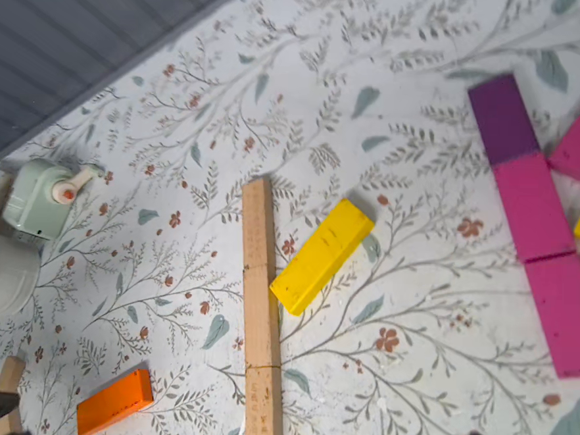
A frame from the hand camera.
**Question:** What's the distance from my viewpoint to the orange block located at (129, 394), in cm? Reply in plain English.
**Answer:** The distance from the camera to the orange block located at (129, 394) is 41.0 centimeters.

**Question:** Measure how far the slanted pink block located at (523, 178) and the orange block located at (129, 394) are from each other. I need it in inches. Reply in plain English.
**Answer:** The estimated distance from the orange block located at (129, 394) to the slanted pink block located at (523, 178) is 14.2 inches.

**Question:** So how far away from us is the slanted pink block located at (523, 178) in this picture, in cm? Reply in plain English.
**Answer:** The slanted pink block located at (523, 178) sits 27.7 centimeters from the camera.

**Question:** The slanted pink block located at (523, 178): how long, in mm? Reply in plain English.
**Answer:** In real life, the slanted pink block located at (523, 178) is about 60 millimeters long.

